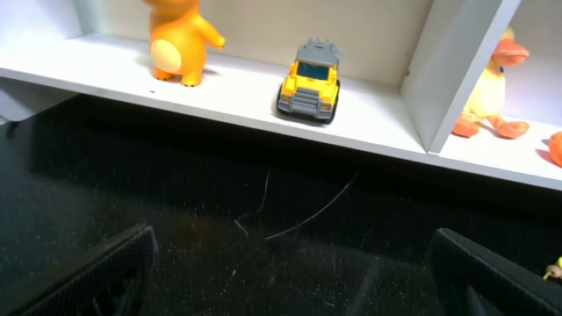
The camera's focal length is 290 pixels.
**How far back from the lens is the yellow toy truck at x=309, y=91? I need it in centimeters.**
28.0 centimeters.

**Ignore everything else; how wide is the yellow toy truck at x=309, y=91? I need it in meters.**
0.054 meters.

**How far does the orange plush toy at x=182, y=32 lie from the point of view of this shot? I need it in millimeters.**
307 millimeters.

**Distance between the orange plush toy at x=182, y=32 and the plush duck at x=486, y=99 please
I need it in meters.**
0.353 meters.

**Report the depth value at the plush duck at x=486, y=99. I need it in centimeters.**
32.6 centimeters.

